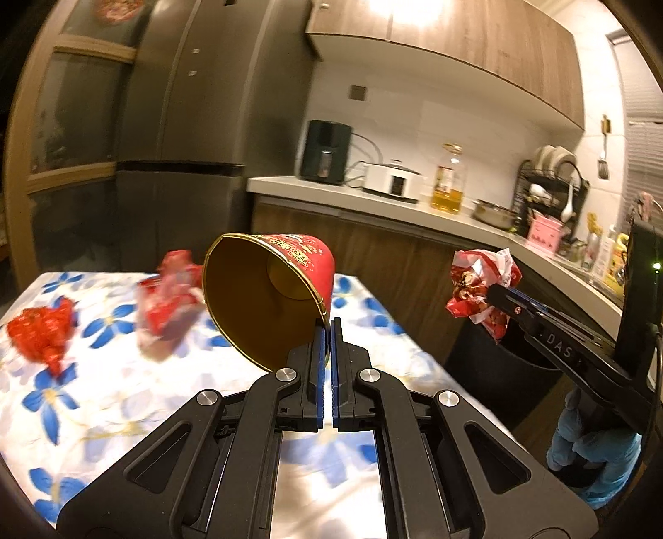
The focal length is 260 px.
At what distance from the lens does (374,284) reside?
0.937 m

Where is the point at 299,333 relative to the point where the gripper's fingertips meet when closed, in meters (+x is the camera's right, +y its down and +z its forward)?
(-0.018, 0.010, 0.028)

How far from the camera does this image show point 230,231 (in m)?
0.826

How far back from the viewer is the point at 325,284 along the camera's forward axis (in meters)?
0.126

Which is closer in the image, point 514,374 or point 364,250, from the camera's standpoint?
point 514,374

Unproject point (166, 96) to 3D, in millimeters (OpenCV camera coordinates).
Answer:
(-623, -644, 658)

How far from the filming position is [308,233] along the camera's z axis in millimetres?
911

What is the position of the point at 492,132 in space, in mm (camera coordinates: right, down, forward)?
(966, -777, 1106)

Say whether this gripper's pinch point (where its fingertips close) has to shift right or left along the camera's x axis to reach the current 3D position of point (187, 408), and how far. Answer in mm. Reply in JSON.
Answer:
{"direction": "left", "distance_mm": 43}

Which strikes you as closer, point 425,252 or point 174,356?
point 174,356

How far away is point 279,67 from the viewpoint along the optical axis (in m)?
0.754

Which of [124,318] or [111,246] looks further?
[111,246]

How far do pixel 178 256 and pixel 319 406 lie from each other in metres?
0.283

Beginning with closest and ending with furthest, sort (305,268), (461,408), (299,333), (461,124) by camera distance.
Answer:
1. (461,408)
2. (305,268)
3. (299,333)
4. (461,124)

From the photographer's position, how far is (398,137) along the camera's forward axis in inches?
48.40

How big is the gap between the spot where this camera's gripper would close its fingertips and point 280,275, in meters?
0.061

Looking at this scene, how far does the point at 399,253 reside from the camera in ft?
2.902

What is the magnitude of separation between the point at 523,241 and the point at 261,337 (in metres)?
1.073

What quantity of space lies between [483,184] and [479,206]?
0.747 feet

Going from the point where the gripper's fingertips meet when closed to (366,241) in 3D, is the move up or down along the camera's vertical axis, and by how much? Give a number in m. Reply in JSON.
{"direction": "up", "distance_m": 0.113}

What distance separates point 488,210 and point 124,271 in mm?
1900

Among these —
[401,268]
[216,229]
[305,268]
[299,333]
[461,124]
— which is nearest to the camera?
[305,268]

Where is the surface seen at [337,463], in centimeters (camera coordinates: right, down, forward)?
(0.9, 18.0, 17.6)

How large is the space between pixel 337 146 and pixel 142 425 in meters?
1.200

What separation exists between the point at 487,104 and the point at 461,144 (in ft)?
1.117

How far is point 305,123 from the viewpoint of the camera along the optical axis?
1276mm

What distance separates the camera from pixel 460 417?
5.7 cm
